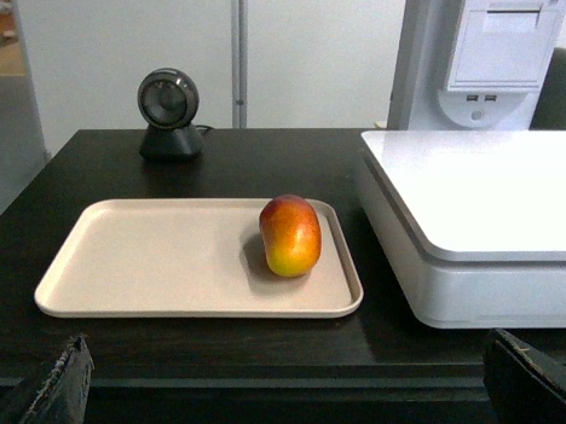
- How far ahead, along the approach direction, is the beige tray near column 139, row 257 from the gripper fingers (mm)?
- 369 mm
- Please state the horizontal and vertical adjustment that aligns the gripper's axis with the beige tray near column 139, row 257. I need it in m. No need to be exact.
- 0.12 m to the left / 0.21 m down
